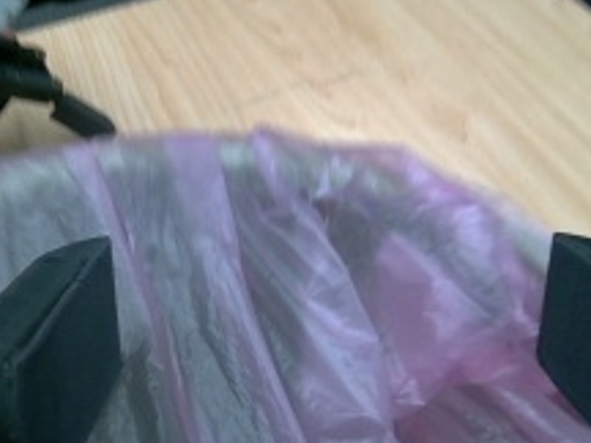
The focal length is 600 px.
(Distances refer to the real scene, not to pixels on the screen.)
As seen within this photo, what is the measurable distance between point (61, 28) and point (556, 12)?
0.405 metres

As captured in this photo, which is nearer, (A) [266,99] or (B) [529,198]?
(B) [529,198]

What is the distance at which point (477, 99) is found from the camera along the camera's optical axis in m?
0.432

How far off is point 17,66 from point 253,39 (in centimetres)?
18.2

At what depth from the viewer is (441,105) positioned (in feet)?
1.405

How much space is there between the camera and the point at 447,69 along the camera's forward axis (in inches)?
17.76

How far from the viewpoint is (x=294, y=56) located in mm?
457

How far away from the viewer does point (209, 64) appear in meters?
0.451

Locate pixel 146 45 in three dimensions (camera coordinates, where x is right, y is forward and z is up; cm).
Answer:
(-11.7, 46.5, 13.9)

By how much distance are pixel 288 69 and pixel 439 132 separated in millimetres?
122

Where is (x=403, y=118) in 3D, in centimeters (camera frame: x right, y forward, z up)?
(7.5, 41.9, 7.2)

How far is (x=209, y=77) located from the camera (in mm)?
442

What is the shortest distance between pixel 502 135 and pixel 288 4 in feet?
0.689

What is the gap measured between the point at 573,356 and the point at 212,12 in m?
0.457

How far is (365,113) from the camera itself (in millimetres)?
422

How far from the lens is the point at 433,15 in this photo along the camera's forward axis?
0.490 metres

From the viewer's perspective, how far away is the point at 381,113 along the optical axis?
42.2 cm

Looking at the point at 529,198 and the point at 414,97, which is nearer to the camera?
the point at 529,198

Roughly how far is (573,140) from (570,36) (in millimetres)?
116

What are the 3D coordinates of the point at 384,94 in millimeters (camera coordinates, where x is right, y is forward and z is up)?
(64, 434, 92)
